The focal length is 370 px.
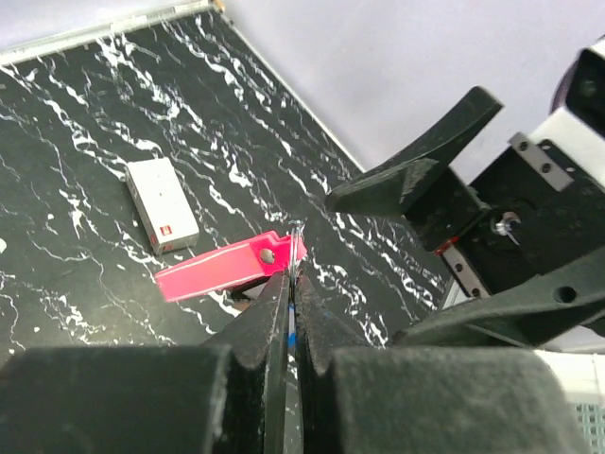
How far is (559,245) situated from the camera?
19.8cm

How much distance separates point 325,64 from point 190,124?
30.1 cm

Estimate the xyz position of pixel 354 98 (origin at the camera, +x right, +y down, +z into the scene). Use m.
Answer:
(0.114, -0.251, 0.712)

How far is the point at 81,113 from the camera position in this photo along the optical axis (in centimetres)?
48.6

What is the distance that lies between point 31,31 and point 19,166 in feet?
0.670

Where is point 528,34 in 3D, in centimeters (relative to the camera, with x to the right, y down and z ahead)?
(33.0, -27.6, 51.9)

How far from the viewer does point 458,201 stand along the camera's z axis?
9.71 inches

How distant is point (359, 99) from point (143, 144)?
1.337ft

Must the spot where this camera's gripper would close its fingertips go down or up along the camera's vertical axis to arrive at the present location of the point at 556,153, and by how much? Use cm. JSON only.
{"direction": "up", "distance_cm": 6.3}

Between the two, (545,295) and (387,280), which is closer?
(545,295)

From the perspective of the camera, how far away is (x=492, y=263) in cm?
24.1

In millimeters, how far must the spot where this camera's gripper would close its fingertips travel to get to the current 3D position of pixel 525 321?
138

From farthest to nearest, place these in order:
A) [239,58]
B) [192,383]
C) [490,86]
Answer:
1. [239,58]
2. [490,86]
3. [192,383]

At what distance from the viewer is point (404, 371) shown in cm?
3.2

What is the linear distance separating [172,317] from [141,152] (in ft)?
0.753

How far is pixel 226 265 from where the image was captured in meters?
0.169

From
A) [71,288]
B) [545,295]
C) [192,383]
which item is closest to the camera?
[192,383]

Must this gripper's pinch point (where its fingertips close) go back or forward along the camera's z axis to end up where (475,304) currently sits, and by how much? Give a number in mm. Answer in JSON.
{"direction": "forward", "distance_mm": 28}

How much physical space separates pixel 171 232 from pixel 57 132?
0.195m

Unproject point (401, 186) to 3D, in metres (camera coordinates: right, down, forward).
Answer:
(0.070, -0.028, 0.247)

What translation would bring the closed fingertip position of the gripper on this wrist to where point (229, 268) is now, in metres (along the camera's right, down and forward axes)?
(-0.028, -0.001, 0.019)

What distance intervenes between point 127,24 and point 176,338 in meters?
0.495

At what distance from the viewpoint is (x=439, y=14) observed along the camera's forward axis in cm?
56.4

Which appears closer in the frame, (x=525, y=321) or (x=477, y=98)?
(x=525, y=321)

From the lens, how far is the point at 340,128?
76.2 cm

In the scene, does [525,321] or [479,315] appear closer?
[479,315]

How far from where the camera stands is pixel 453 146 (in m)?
0.237
